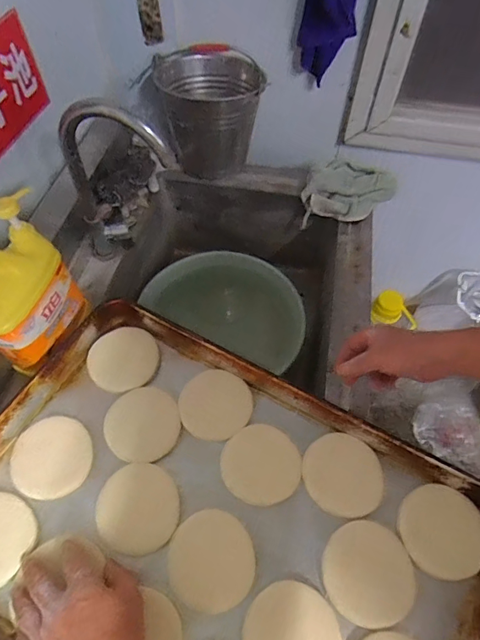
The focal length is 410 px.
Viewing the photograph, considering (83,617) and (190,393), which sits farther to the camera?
(190,393)

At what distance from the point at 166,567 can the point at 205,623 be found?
0.070m

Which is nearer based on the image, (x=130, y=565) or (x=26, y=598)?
(x=26, y=598)

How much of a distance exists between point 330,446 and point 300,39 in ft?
2.539

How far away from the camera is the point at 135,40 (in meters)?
0.875

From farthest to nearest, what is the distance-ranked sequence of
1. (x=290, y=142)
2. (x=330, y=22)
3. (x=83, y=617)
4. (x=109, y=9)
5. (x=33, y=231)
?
(x=290, y=142) > (x=109, y=9) > (x=330, y=22) > (x=33, y=231) > (x=83, y=617)

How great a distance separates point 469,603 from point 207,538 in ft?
0.994

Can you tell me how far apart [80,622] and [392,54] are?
3.449 ft

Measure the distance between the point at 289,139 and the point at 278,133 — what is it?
0.033 metres

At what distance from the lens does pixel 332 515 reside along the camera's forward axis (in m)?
0.508

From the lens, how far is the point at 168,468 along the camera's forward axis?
53.9 centimetres

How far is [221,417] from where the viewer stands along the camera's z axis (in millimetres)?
576

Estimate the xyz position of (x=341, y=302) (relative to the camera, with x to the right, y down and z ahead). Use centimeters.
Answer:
(18.5, -3.3, 75.8)

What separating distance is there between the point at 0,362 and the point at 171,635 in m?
0.450

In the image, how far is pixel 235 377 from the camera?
59.9 cm

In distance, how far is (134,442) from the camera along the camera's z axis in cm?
54.5

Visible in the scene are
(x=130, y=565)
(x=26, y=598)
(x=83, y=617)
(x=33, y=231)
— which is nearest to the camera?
(x=83, y=617)

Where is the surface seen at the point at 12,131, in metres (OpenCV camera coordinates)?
(-0.368, -0.306, 0.671)

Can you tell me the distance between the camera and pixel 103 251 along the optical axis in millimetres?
813

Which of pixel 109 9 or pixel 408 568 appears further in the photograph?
pixel 109 9

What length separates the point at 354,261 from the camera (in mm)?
804

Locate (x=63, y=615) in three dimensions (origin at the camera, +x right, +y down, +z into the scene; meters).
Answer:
(-0.163, 0.273, 0.382)

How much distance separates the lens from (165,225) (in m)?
1.064
